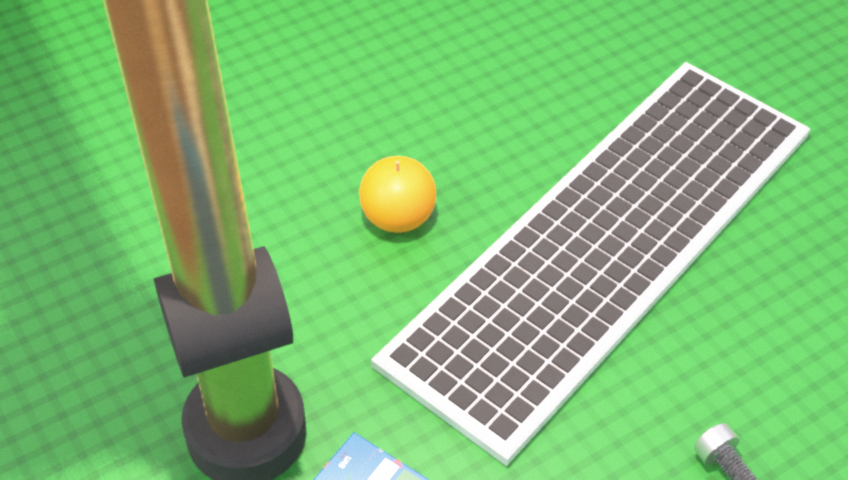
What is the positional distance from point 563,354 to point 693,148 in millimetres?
249

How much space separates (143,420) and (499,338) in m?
0.272

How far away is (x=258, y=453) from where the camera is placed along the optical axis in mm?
869

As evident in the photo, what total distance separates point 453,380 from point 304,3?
18.31 inches

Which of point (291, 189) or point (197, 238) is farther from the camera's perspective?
point (291, 189)

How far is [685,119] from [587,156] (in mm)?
99

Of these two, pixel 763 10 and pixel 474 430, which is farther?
pixel 763 10

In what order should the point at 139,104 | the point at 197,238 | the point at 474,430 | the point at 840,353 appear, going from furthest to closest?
the point at 840,353, the point at 474,430, the point at 197,238, the point at 139,104

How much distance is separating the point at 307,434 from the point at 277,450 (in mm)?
50

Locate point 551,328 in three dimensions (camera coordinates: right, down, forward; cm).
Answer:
(9.8, 6.8, 96.1)

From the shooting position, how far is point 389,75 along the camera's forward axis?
1.159 metres

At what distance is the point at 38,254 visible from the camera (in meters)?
1.022

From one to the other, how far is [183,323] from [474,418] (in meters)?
0.251

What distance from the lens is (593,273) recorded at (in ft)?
3.264

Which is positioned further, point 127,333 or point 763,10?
point 763,10

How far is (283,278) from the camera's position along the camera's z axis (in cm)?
100.9

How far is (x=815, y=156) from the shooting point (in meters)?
1.101

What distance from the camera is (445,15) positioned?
1213 millimetres

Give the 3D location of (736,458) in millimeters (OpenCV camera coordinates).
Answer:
(221, 154, 886)

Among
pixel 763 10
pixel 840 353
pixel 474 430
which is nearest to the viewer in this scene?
pixel 474 430

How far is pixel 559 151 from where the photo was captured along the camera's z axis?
3.613 ft

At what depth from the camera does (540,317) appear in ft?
3.173

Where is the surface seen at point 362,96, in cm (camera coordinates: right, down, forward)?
(-5.6, -13.1, 114.2)
